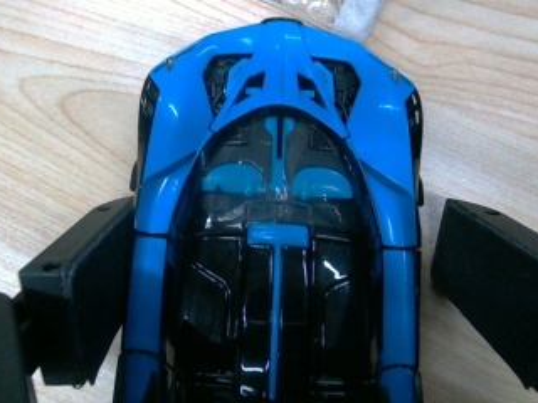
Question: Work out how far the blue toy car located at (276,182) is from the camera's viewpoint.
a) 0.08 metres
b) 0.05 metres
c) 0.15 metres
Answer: a) 0.08 metres

